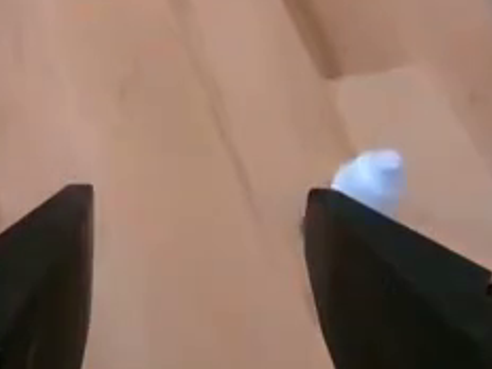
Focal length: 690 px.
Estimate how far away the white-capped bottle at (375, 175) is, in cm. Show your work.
True size: about 1.6 cm
Opposite edges: (348, 161), (403, 189)
Apparent size = sqrt((403 - 348)^2 + (189 - 161)^2) = 62 px
Distance from the camera = focal length * true size / apparent size = 690 * 1.6 / 62 = 17.8 cm
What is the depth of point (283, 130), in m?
0.238
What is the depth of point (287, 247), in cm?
21.4
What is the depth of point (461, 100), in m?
0.253
